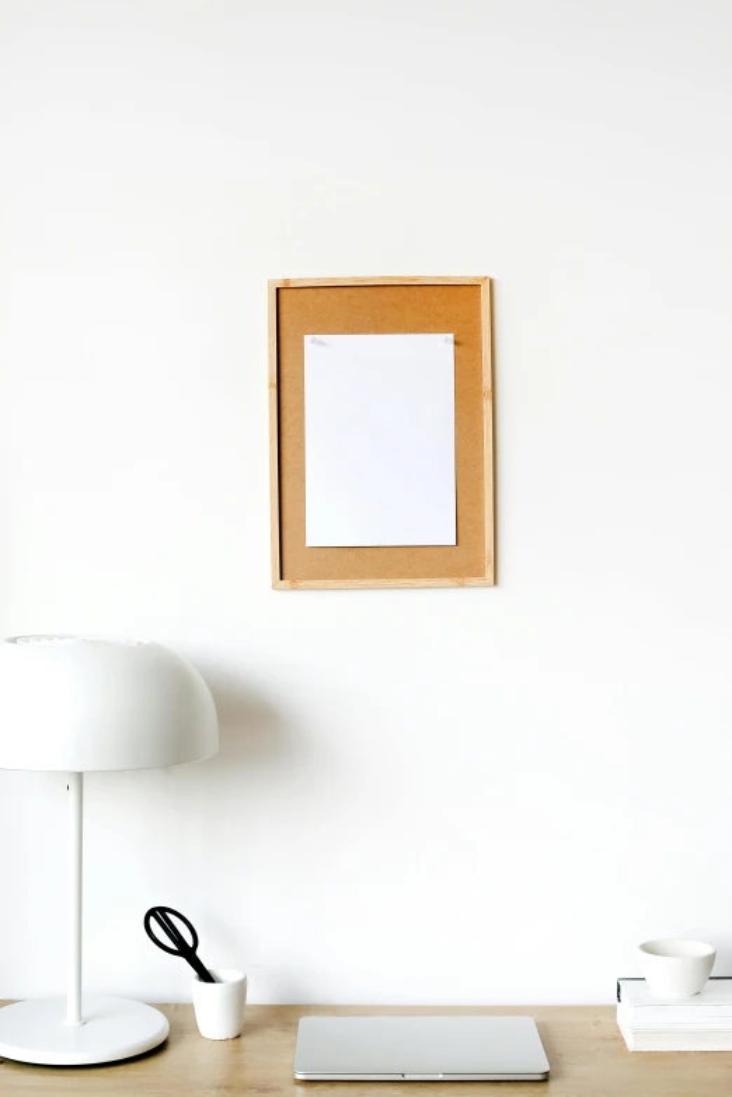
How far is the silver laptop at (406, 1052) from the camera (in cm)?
140.6
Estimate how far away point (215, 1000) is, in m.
1.463
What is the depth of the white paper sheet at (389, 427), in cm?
164.1
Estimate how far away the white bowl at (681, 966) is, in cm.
145.0
